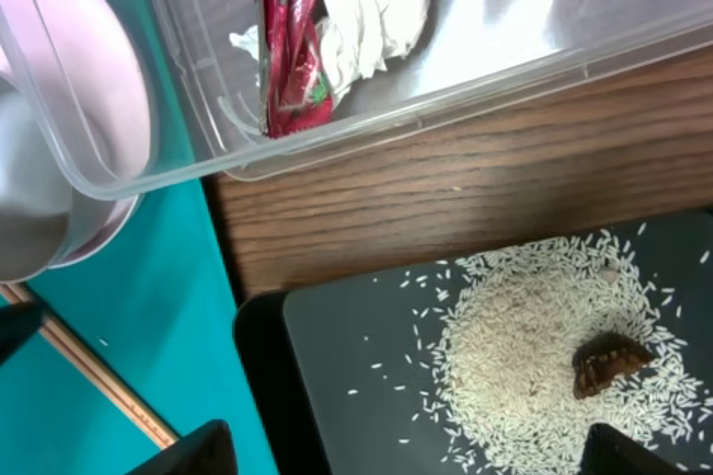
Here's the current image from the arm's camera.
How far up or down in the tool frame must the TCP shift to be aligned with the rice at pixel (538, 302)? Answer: 2.2in down
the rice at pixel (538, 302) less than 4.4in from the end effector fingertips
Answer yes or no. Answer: no
